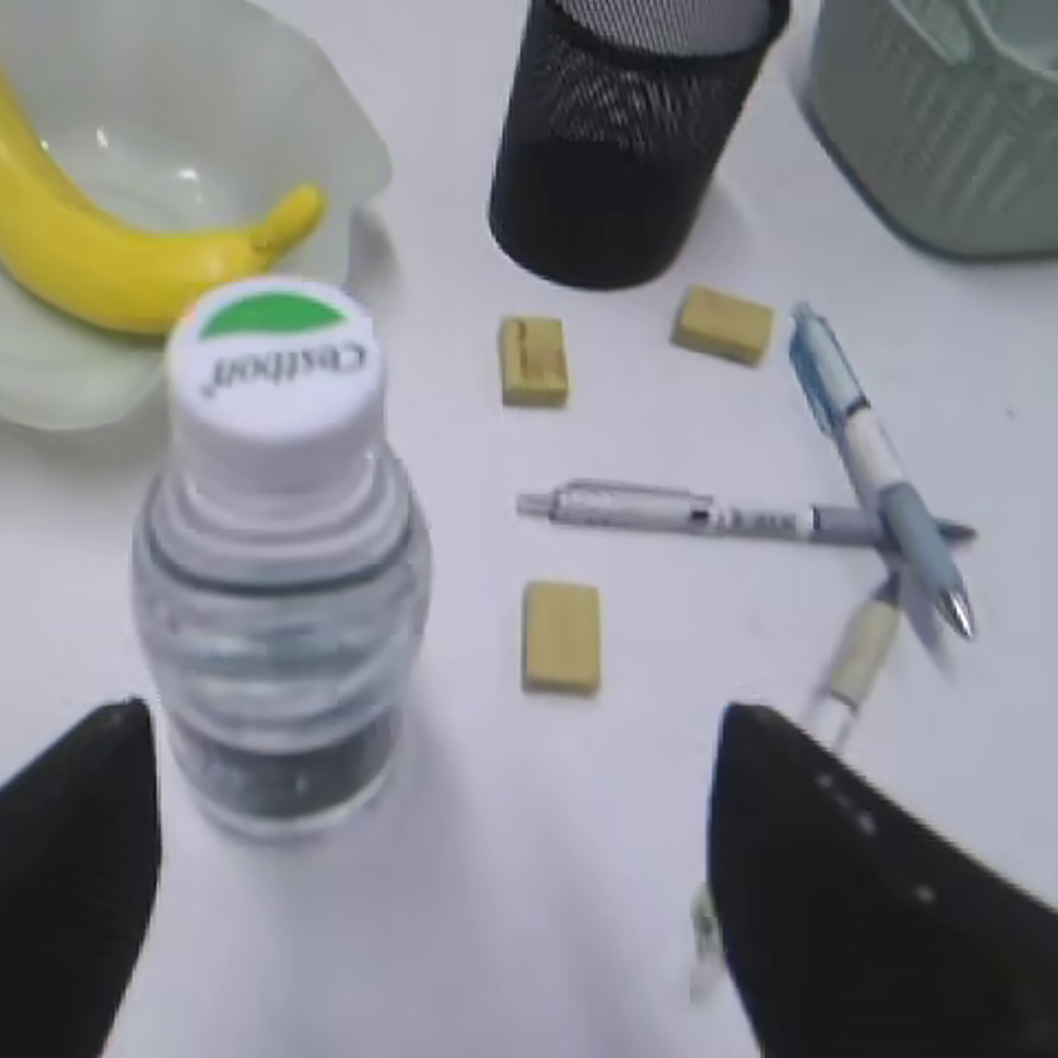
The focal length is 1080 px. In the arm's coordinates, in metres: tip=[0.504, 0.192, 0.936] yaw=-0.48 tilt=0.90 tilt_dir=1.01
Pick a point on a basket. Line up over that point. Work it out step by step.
Basket: pixel (948, 104)
Spot straight below the gripper: (351, 980)
Offset right in the image ≈ 0.190 m
Offset up in the image ≈ 0.271 m
Image right, in the arm's axes = (cos(yaw), sin(yaw)) = (cos(-0.48), sin(-0.48)) = (0.887, -0.462)
Image up, in the arm's axes = (-sin(yaw), cos(yaw)) = (0.462, 0.887)
Move = offset right * image right + offset up * image up = 0.190 * (0.887, -0.462) + 0.271 * (0.462, 0.887) = (0.294, 0.153) m
Goal = tip + move = (0.504, 0.192) + (0.294, 0.153) = (0.798, 0.345) m
Length of the move = sqrt(0.294^2 + 0.153^2) = 0.331 m
Lined up before the move (within 0.02 m)? 0.331 >= 0.02, so no
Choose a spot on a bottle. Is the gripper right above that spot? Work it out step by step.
Bottle: pixel (283, 556)
Spot straight below the gripper: (351, 980)
Offset right in the image ≈ -0.020 m
Offset up in the image ≈ 0.043 m
Image right, in the arm's axes = (cos(yaw), sin(yaw)) = (cos(-0.48), sin(-0.48)) = (0.887, -0.462)
Image up, in the arm's axes = (-sin(yaw), cos(yaw)) = (0.462, 0.887)
Move = offset right * image right + offset up * image up = -0.020 * (0.887, -0.462) + 0.043 * (0.462, 0.887) = (0.002, 0.047) m
Goal = tip + move = (0.504, 0.192) + (0.002, 0.047) = (0.506, 0.239) m
Length of the move = sqrt(0.002^2 + 0.047^2) = 0.047 m
Lined up (within 0.02 m)? 0.047 >= 0.02, so no
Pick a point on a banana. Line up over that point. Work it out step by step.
Banana: pixel (122, 276)
Spot straight below the gripper: (351, 980)
Offset right in the image ≈ -0.078 m
Offset up in the image ≈ 0.194 m
Image right, in the arm's axes = (cos(yaw), sin(yaw)) = (cos(-0.48), sin(-0.48)) = (0.887, -0.462)
Image up, in the arm's axes = (-sin(yaw), cos(yaw)) = (0.462, 0.887)
Move = offset right * image right + offset up * image up = -0.078 * (0.887, -0.462) + 0.194 * (0.462, 0.887) = (0.020, 0.208) m
Goal = tip + move = (0.504, 0.192) + (0.020, 0.208) = (0.524, 0.400) m
Length of the move = sqrt(0.020^2 + 0.208^2) = 0.209 m
Lined up before the move (within 0.02 m)? 0.209 >= 0.02, so no
